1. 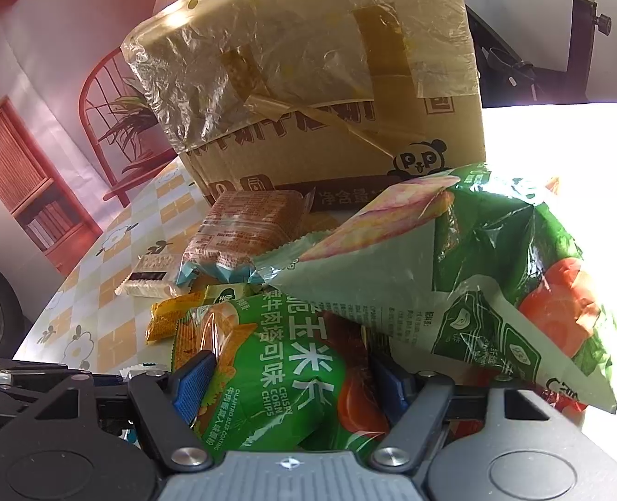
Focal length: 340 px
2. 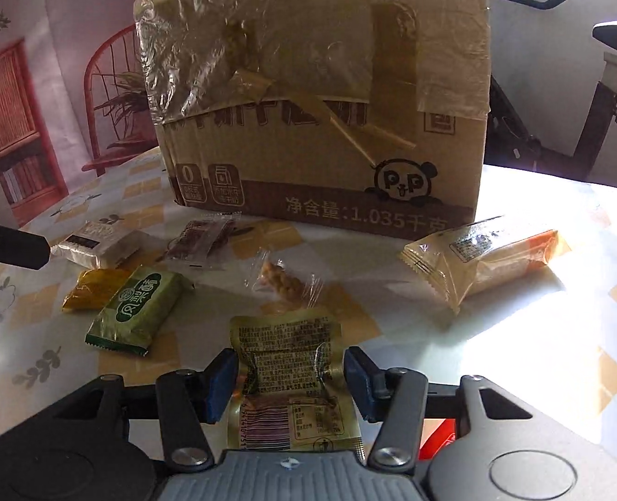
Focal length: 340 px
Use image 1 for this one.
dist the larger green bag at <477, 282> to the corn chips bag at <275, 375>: 7.2 centimetres
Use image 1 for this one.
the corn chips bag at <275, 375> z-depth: 10.7 centimetres
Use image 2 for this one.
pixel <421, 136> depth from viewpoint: 20.5 centimetres
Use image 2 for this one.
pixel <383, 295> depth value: 20.7 centimetres
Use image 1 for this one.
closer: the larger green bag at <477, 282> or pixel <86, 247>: the larger green bag at <477, 282>
